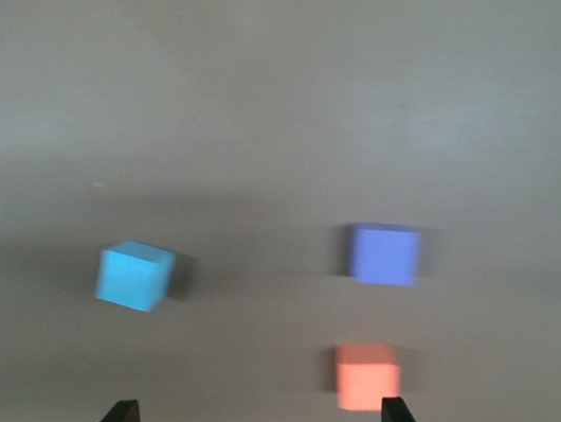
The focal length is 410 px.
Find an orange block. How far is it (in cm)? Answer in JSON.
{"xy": [368, 371], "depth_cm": 48.8}
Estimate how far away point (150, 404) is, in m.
0.583
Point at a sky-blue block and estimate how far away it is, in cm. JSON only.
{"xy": [136, 270], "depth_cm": 47.2}
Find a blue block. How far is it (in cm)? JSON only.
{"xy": [385, 249], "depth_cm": 44.8}
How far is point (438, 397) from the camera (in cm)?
55.5
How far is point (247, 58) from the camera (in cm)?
46.5
